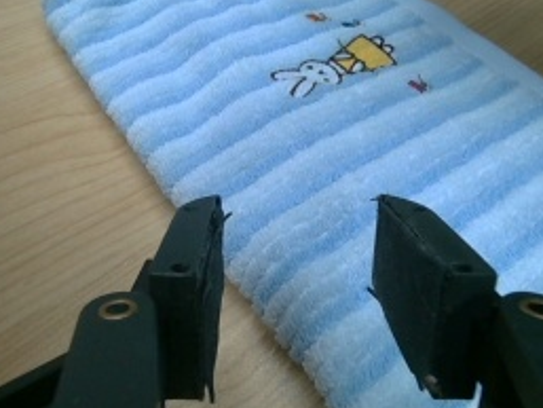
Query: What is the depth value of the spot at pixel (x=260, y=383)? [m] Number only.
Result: 0.136
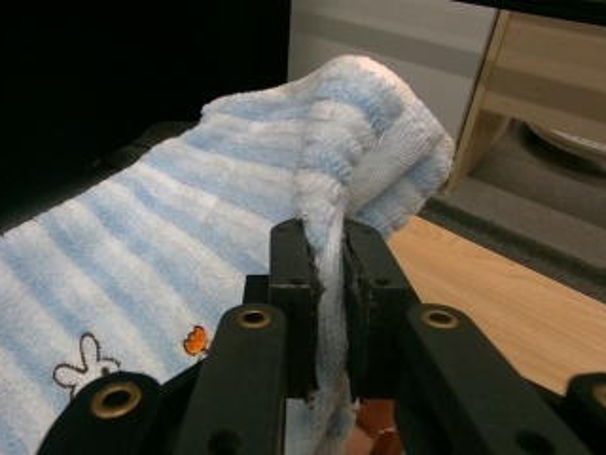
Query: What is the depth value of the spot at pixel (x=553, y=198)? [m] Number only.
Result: 1.474
